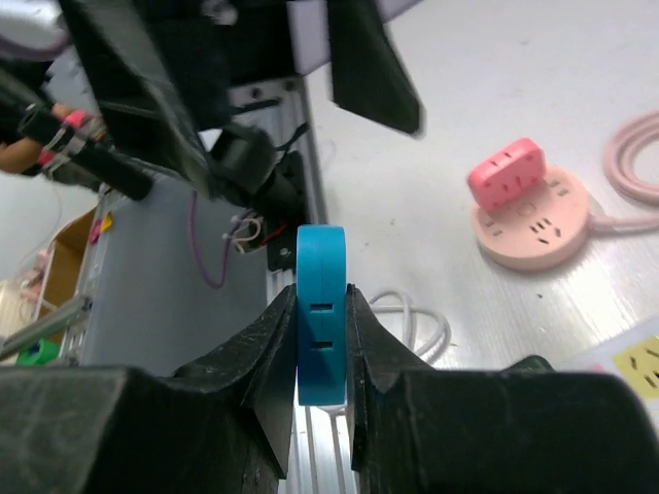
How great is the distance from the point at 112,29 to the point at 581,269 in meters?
0.372

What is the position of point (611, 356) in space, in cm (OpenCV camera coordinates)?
(19.6, 8.0, 28.7)

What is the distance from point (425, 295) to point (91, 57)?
34.4 centimetres

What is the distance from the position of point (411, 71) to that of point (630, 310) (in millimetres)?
430

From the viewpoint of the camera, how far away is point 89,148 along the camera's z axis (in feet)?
2.450

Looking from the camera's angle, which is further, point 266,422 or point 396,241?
point 396,241

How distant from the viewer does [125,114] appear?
0.175 metres

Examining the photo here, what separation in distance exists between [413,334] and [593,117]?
11.32 inches

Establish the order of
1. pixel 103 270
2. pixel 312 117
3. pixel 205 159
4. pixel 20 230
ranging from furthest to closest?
pixel 20 230 → pixel 103 270 → pixel 312 117 → pixel 205 159

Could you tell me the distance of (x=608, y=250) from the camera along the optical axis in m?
0.347

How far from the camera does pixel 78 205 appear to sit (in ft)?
4.952

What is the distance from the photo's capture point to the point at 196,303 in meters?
0.608

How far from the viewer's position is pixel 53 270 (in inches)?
41.76

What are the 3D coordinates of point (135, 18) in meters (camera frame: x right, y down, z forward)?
(-0.073, -0.081, 0.144)

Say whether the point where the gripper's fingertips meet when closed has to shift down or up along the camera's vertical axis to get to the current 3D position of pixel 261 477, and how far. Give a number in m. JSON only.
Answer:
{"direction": "down", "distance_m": 0.028}

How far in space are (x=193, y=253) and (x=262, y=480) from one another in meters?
0.628

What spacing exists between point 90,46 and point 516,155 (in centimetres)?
30.4

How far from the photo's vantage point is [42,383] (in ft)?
0.110

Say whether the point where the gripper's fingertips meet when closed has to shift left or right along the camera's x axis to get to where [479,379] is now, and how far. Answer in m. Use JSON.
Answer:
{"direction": "right", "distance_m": 0.017}

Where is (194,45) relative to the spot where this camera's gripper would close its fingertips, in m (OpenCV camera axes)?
(-0.061, -0.110, 0.035)

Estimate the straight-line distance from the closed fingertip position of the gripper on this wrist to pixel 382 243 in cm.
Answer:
33.5

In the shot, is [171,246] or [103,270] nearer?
[171,246]

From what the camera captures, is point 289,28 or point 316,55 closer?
point 289,28

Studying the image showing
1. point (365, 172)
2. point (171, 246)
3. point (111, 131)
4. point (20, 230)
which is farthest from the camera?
point (20, 230)

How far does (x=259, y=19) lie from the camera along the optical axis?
205mm

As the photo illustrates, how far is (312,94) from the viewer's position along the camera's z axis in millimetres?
703

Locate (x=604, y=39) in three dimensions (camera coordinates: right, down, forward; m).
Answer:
(0.296, -0.228, 0.444)
